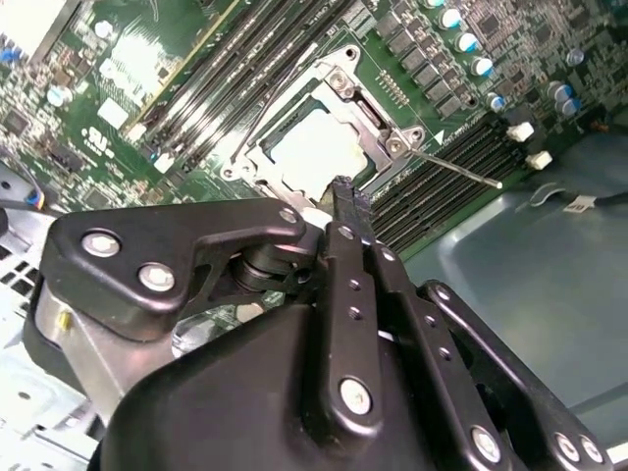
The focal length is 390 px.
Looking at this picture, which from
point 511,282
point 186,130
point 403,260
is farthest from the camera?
point 403,260

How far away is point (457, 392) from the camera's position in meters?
0.073

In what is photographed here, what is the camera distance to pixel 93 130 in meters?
0.219

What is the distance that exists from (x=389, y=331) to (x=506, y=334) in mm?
100

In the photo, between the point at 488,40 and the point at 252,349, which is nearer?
the point at 252,349

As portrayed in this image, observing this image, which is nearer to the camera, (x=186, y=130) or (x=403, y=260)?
(x=186, y=130)

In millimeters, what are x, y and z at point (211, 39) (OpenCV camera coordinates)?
(-47, -89, 178)

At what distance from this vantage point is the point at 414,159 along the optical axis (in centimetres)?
22.1

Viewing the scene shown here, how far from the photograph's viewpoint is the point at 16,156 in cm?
22.7

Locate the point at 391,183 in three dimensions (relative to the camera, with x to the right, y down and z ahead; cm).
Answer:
(4.6, -2.9, 22.8)

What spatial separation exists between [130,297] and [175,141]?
16.8cm

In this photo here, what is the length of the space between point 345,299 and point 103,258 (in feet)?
0.160

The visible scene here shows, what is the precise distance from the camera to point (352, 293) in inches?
3.52

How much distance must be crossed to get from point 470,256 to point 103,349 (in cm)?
19.8

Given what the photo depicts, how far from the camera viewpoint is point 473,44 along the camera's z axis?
7.24 inches

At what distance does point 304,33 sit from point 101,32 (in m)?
0.101

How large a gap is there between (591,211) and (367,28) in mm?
137

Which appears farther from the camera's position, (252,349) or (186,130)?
(186,130)

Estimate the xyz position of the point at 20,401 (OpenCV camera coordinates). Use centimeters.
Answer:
(-15.9, 9.2, 21.0)

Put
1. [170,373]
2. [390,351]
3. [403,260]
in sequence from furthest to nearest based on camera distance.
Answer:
[403,260] > [390,351] > [170,373]

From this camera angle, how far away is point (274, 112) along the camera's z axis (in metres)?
0.208

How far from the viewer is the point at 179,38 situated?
19.4cm

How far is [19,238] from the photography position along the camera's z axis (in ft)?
0.886
